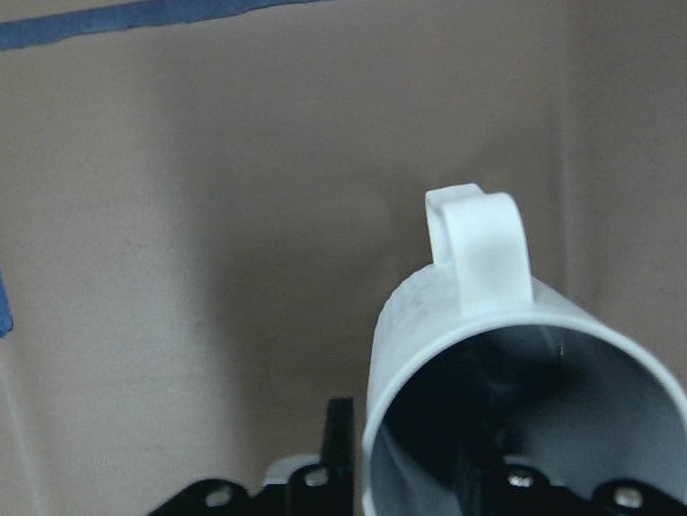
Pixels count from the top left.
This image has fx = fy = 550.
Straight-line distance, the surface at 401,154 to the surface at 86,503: 0.210 m.
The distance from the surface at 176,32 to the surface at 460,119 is 0.113 m.
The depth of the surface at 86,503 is 0.249 m.
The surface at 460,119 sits 0.207 m from the camera.
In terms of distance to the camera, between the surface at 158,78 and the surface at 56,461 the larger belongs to the surface at 56,461.
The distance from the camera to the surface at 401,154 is 0.211 m.
